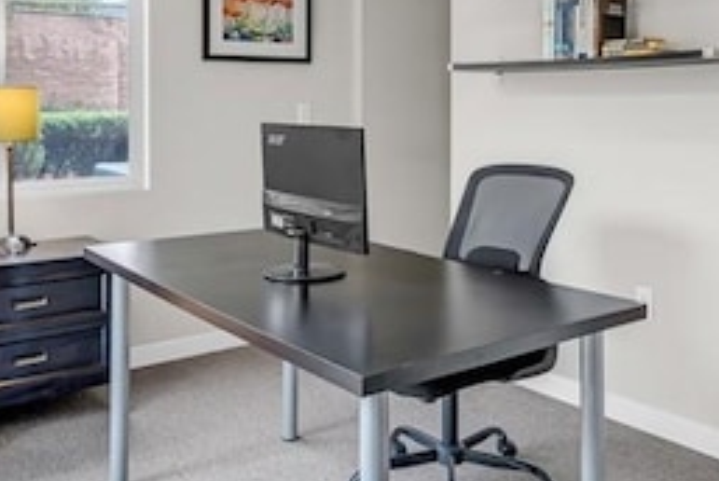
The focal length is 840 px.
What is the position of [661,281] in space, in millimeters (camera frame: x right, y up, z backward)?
(1102, -140, -3018)

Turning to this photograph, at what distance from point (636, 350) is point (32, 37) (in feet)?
9.16

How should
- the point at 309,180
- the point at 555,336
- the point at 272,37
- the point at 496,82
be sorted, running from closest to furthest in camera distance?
the point at 555,336 → the point at 309,180 → the point at 496,82 → the point at 272,37

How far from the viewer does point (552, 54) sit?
10.2ft

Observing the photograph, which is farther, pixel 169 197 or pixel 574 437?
pixel 169 197

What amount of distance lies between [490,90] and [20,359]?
82.8 inches

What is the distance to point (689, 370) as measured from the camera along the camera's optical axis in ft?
9.67

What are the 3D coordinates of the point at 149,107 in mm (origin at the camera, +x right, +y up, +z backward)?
(-944, 623, -3904)

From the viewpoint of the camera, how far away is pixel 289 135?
2286mm

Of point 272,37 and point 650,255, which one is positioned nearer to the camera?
point 650,255

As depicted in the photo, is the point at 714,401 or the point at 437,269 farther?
the point at 714,401

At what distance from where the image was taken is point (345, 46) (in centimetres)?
449

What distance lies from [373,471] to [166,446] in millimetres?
1708

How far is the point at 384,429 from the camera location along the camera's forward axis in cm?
157

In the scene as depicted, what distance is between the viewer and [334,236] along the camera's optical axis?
213 centimetres

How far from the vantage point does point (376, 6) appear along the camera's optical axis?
4.48m

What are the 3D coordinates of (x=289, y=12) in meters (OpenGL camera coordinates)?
(-0.35, 1.18, -4.24)

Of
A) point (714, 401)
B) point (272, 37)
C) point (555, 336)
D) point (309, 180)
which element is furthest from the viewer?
point (272, 37)

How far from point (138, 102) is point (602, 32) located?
2147 millimetres

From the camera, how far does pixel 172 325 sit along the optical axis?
162 inches

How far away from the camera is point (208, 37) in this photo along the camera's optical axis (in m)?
4.01

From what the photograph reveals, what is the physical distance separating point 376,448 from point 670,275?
1801 millimetres

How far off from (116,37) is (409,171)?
1763 millimetres
